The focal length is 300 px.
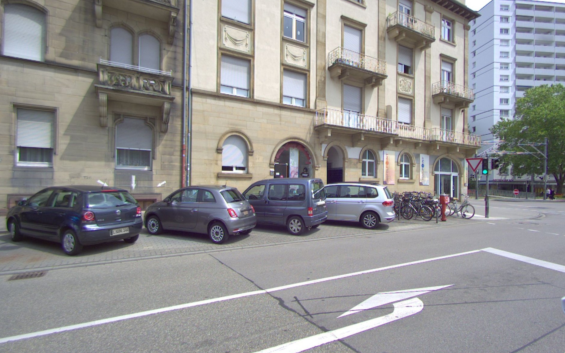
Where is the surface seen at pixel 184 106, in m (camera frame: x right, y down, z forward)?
(-4.48, -3.04, 13.68)

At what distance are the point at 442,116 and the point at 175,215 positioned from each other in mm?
23033

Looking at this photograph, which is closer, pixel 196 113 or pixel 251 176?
pixel 196 113

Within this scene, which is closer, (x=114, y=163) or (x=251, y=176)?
(x=114, y=163)

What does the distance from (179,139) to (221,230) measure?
272 inches

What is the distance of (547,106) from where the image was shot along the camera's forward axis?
5459 cm

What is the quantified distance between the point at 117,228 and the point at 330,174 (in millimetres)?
14191

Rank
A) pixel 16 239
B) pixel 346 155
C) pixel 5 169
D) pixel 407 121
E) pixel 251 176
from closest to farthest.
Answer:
1. pixel 16 239
2. pixel 5 169
3. pixel 251 176
4. pixel 346 155
5. pixel 407 121

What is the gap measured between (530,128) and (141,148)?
74743 mm

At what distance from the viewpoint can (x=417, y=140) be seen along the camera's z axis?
21.5 metres

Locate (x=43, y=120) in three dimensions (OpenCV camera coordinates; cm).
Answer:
(-897, -203, 1133)

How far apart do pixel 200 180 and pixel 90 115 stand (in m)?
4.97

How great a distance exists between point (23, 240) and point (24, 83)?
6417 millimetres

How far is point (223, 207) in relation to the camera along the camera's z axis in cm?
809

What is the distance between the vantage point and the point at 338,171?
1890 cm

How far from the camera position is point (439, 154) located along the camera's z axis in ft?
76.4

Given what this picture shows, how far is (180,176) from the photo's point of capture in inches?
530

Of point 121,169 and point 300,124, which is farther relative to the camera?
point 300,124

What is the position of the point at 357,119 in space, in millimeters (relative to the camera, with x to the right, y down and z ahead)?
(4885, -3583, 19385)

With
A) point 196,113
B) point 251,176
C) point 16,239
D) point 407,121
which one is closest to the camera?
point 16,239

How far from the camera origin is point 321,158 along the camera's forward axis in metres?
17.5

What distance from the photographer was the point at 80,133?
11726 mm

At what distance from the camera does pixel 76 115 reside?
11659 mm
